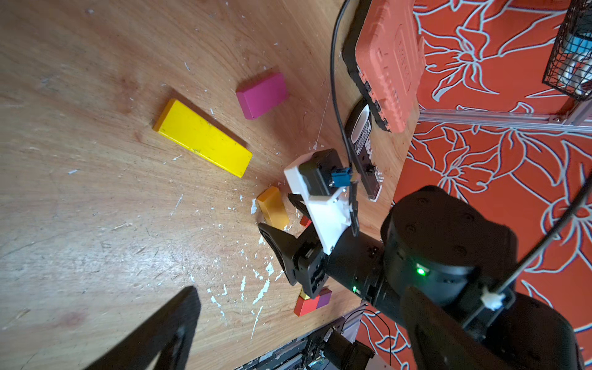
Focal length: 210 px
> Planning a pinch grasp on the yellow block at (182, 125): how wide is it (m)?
0.029 m
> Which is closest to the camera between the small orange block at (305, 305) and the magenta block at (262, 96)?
The magenta block
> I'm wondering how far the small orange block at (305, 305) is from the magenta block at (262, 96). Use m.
0.365 m
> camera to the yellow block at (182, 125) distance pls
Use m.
0.176 m
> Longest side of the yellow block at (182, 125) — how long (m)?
0.090 m
